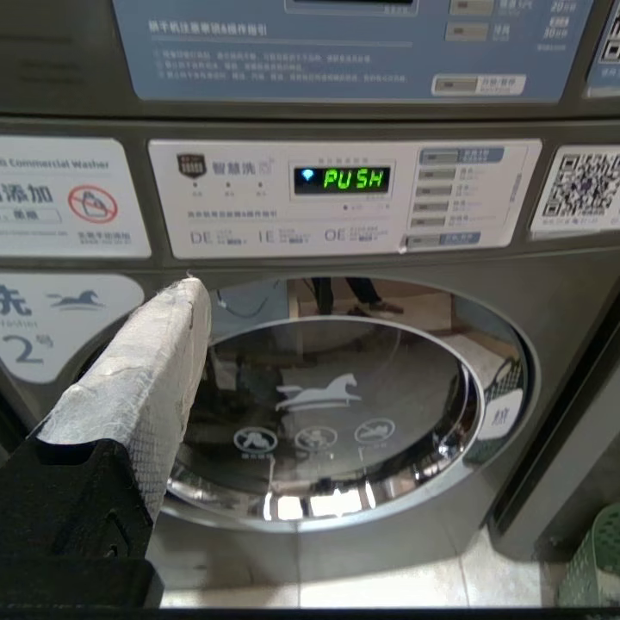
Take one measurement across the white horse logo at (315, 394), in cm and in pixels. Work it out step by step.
Actual size ≈ 8.0 cm
Edge pixels: (279, 402), (347, 389)
Size in pixels = √((347 - 279)² + (402 - 389)²) = 69 px
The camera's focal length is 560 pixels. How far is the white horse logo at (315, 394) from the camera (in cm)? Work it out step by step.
Distance = focal length × actual size / size in pixels = 560 × 8.0 / 69 = 64.9 cm
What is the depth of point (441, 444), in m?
0.77
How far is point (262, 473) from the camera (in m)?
0.77
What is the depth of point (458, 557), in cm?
116.9
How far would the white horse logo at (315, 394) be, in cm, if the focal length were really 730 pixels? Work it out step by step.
Distance = focal length × actual size / size in pixels = 730 × 8.0 / 69 = 84.6 cm
